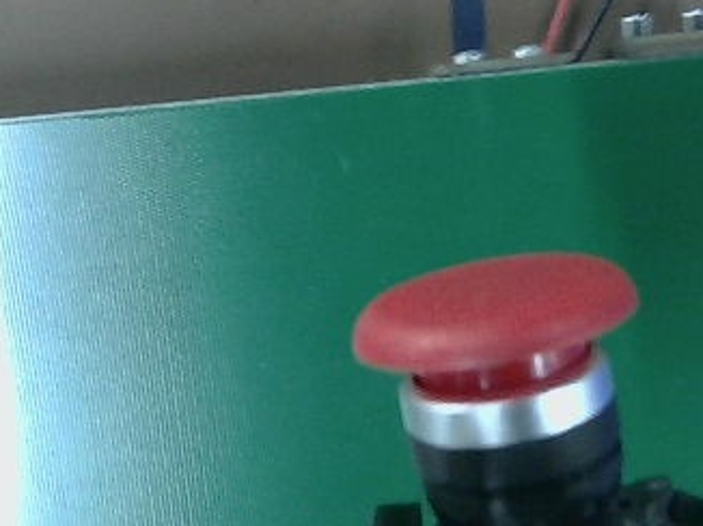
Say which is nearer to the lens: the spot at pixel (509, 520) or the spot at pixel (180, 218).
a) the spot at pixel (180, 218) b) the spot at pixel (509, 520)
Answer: b)
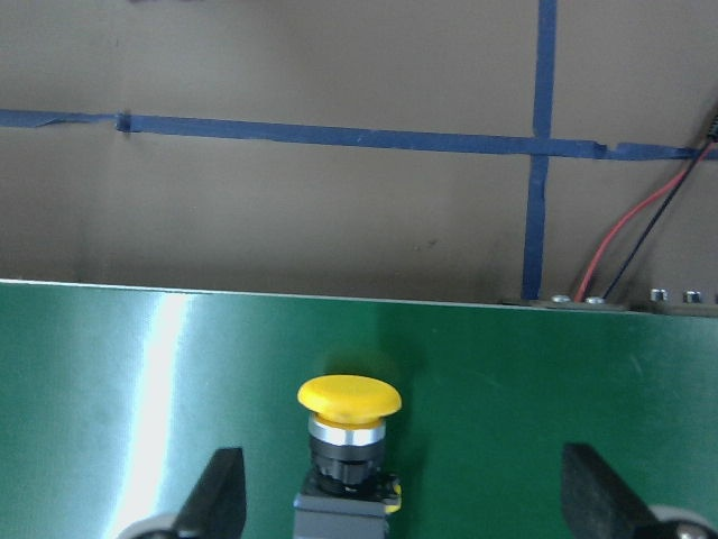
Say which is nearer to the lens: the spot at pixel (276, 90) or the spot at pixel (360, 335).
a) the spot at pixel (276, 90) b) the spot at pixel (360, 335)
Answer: b)
